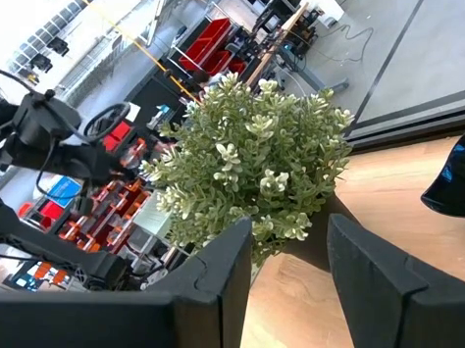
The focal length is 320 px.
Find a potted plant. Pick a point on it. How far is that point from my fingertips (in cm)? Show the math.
Where the fingertips would meet: at (286, 227), depth ≈ 10.9 cm
Potted plant: at (256, 162), depth ≈ 24.7 cm
Forward = object depth − fingertip depth = 24.7 − 10.9 = 13.8 cm
Right of the fingertips ≈ -1.0 cm
Down from the fingertips ≈ -2.7 cm
Total distance = √(forward² + right² + down²) = √(13.8² + (-1.0)² + (-2.7)²) = 14.1 cm
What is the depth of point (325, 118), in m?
0.272
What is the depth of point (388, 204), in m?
0.336
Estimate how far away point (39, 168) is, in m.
0.506
